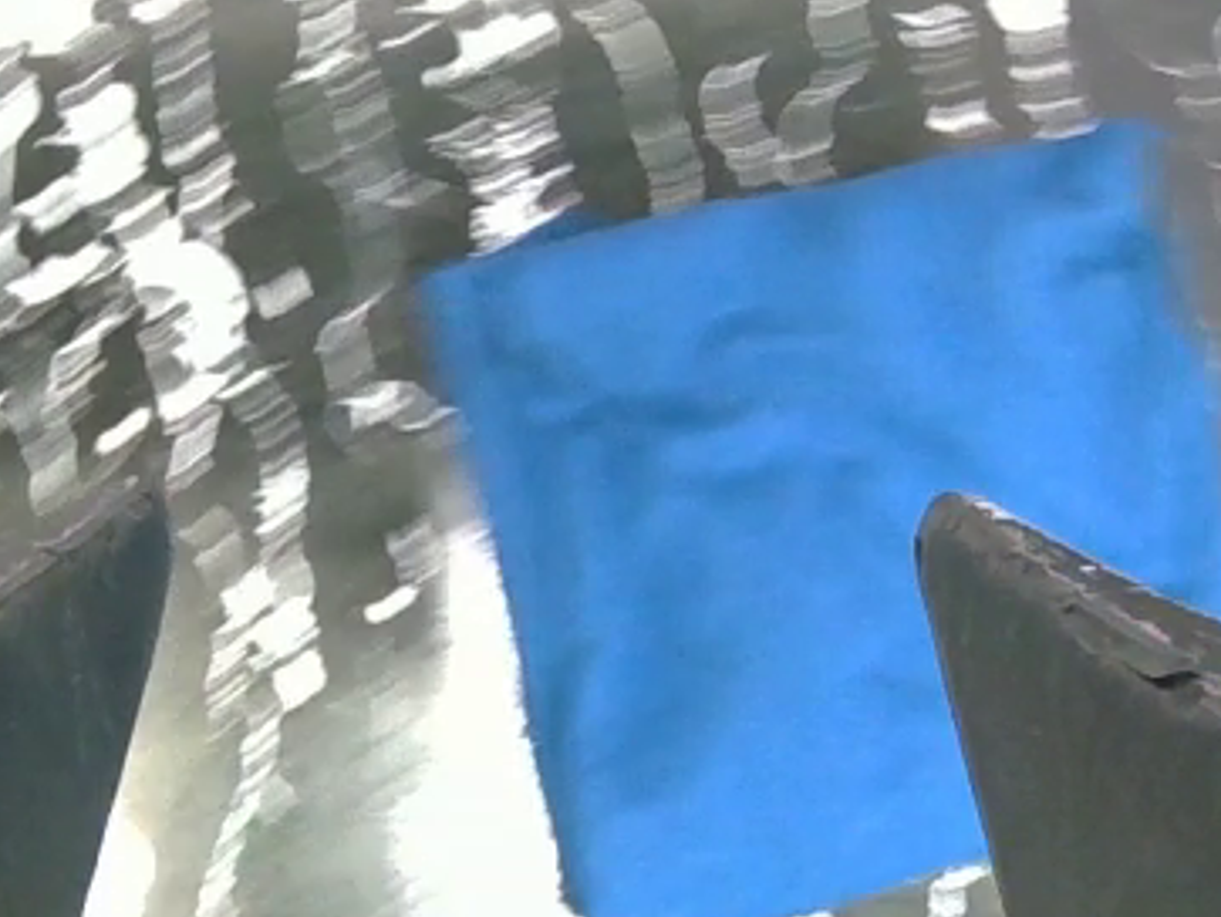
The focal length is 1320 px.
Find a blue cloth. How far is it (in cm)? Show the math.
Location: (716, 402)
Edge pixels: (784, 193), (946, 865)
Size in pixels = √((946 − 784)² + (865 − 193)²) = 691 px
Actual size ≈ 20.2 cm
Distance from the camera = focal length × actual size / size in pixels = 1320 × 20.2 / 691 = 38.6 cm
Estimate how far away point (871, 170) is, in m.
0.419
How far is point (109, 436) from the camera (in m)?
0.368
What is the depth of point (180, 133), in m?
0.382
